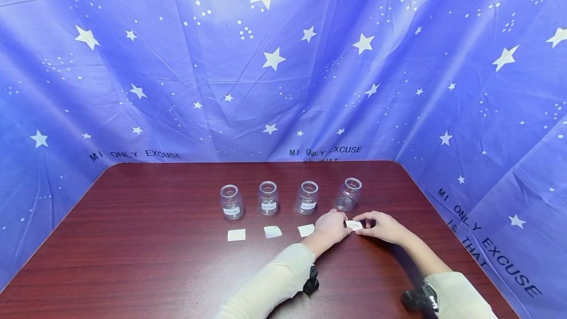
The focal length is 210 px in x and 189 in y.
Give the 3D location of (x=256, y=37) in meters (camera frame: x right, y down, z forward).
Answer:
(-0.047, -0.263, 0.401)

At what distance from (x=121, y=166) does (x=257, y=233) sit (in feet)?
1.758

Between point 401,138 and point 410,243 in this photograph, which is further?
point 401,138

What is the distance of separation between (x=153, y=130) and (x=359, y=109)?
60.7cm

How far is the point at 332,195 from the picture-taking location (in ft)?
2.080

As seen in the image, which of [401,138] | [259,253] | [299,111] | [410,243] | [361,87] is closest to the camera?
[410,243]

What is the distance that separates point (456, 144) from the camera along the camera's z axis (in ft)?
1.640

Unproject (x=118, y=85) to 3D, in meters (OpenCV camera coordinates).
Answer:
(-0.397, -0.201, 0.504)

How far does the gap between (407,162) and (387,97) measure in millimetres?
272

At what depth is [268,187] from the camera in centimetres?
53.2

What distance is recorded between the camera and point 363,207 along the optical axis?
0.594 m

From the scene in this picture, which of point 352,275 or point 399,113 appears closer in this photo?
point 352,275

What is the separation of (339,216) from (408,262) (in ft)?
0.611

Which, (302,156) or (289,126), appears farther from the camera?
(302,156)

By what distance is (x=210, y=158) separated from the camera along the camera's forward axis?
688mm

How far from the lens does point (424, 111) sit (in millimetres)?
619

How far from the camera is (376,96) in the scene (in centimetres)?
57.3

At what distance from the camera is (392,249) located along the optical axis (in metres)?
0.490

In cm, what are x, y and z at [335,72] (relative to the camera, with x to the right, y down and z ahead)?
(14.2, -25.3, 53.7)

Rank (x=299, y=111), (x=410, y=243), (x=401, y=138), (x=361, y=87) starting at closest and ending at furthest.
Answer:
(x=410, y=243), (x=361, y=87), (x=299, y=111), (x=401, y=138)

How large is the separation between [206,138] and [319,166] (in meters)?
0.392

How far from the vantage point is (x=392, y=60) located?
49.4 cm

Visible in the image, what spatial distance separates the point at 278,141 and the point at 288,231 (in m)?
0.297
